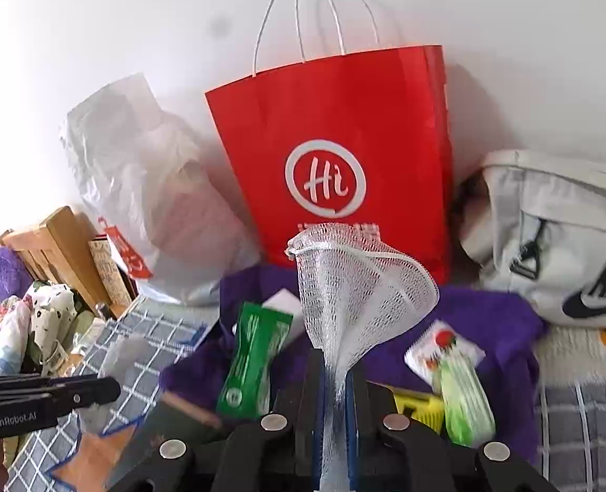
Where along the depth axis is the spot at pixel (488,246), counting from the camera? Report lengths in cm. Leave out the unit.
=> 30
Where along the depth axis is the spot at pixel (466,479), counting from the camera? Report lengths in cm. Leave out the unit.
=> 5
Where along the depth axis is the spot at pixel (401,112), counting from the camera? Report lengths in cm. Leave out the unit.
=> 25
